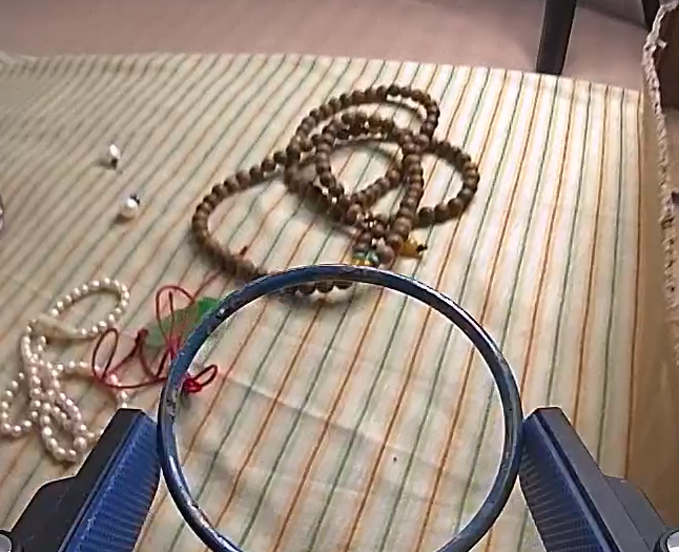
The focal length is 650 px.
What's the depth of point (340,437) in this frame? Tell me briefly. Point (340,437) sits 19.3 cm from the camera.
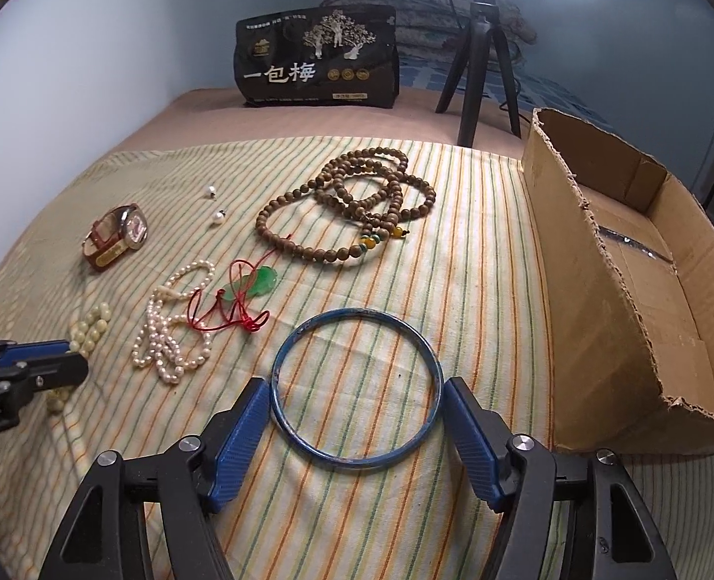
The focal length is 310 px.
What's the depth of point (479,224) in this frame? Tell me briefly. Point (479,224) sits 18.5 cm from the camera.
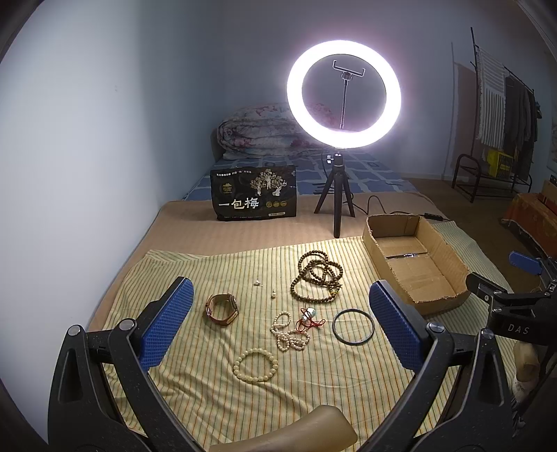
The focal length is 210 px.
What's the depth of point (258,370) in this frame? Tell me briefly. Point (258,370) sits 25.0 cm from the camera.
